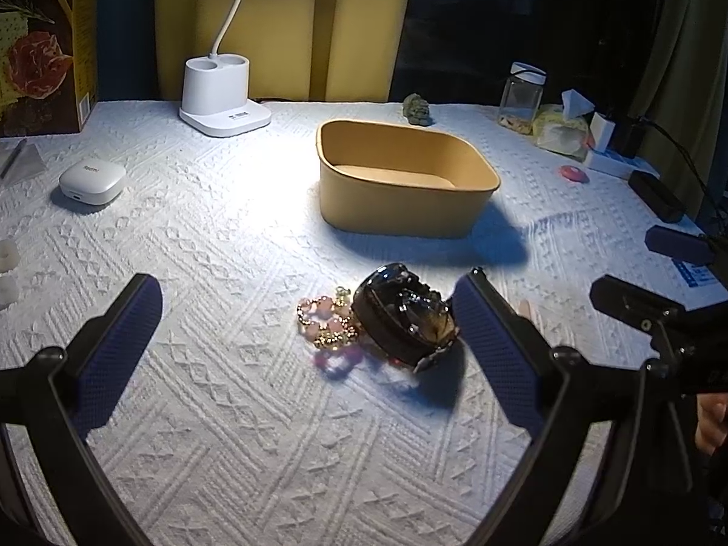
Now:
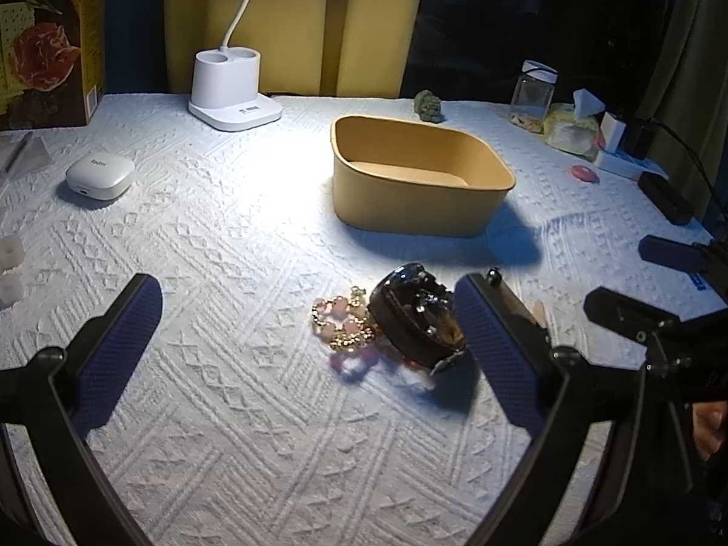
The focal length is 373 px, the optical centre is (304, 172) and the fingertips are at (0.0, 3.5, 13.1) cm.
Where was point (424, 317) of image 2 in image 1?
[407, 316]
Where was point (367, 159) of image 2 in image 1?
[353, 163]
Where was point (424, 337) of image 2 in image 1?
[406, 336]
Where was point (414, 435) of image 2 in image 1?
[397, 431]
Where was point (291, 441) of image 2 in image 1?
[276, 436]
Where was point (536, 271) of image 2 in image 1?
[523, 271]
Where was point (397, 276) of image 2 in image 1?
[379, 276]
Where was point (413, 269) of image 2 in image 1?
[395, 269]
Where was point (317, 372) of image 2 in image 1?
[302, 370]
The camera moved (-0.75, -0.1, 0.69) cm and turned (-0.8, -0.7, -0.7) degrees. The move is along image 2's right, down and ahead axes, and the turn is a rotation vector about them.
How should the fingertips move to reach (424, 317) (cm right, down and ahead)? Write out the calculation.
Match in image 1: (407, 316)
Lens distortion: too large to triangulate
Depth by eye ≈ 19.5 cm
Right of the camera ≈ 6.9 cm
Down from the camera ≈ 8.3 cm
Offset = (right, down, depth) − fingertips = (6.9, 8.3, 19.5) − (0.0, 3.5, 13.1) = (6.9, 4.8, 6.4) cm
Between the fingers? no
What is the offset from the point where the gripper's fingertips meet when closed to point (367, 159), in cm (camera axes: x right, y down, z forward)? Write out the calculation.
Match in image 1: (353, 163)
Lens distortion: small
Without the rotation = (353, 163) rotated by (0.8, 0.7, 0.7) degrees = (358, 158)
Shift in x = 358 − 367 = -9 px, too small to triangulate
Depth by eye ≈ 37.5 cm
Right of the camera = (x − centre x) × depth ÷ focal length = (367 − 304) × 37.5 ÷ 373 = 6.3 cm
Down from the camera = (y − centre y) × depth ÷ focal length = (159 − 172) × 37.5 ÷ 373 = -1.3 cm
Offset = (right, down, depth) − fingertips = (6.3, -1.3, 37.5) − (0.0, 3.5, 13.1) = (6.3, -4.8, 24.4) cm
Between the fingers? no
